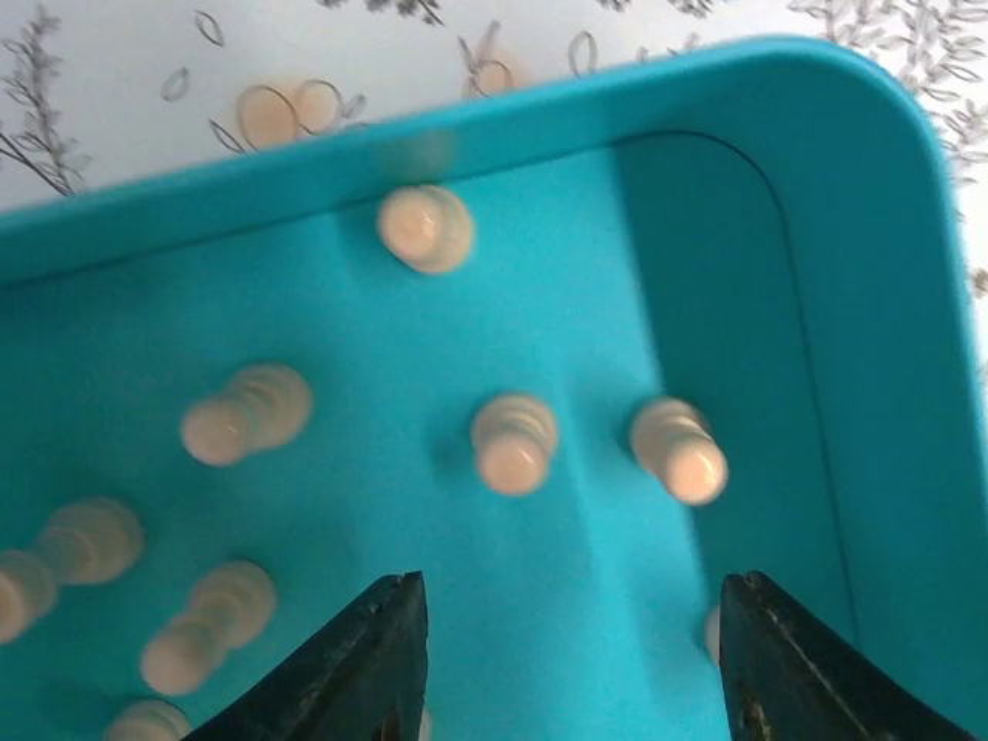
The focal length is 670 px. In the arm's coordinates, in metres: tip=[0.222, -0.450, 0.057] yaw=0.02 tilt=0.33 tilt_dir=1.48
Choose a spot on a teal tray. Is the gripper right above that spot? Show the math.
Teal tray: pixel (712, 263)
Going straight down, the gripper lands at: (563, 513)
Gap right in the image ≈ 0.029 m
Gap up in the image ≈ 0.050 m
Image right, in the arm's axes = (cos(yaw), sin(yaw)) = (cos(0.02), sin(0.02)) = (1.000, 0.020)
Image up, in the arm's axes = (-sin(yaw), cos(yaw)) = (-0.020, 1.000)
Move = gap right * image right + gap up * image up = 0.029 * (1.000, 0.020) + 0.050 * (-0.020, 1.000) = (0.028, 0.051) m
Target = tip + move = (0.222, -0.450) + (0.028, 0.051) = (0.250, -0.399) m
Length of the move = sqrt(0.028^2 + 0.051^2) = 0.058 m
Lined up (within 0.02 m)? 0.058 >= 0.02, so no
